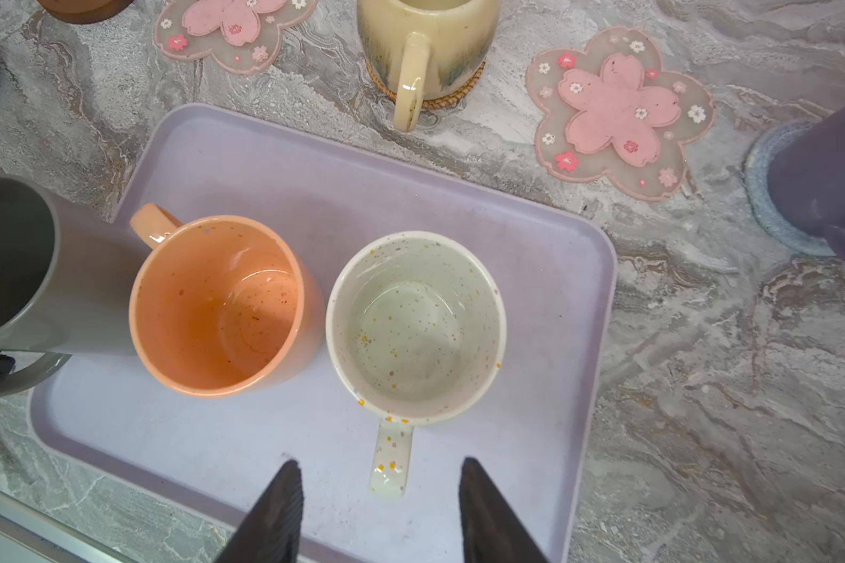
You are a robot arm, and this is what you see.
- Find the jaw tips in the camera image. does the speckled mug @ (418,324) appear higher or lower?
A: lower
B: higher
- B
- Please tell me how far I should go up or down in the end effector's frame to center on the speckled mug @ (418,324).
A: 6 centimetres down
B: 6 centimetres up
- A
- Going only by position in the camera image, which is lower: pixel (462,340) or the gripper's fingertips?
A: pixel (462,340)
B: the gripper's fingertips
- B
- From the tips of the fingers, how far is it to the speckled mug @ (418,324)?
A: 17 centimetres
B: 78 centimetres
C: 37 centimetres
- A
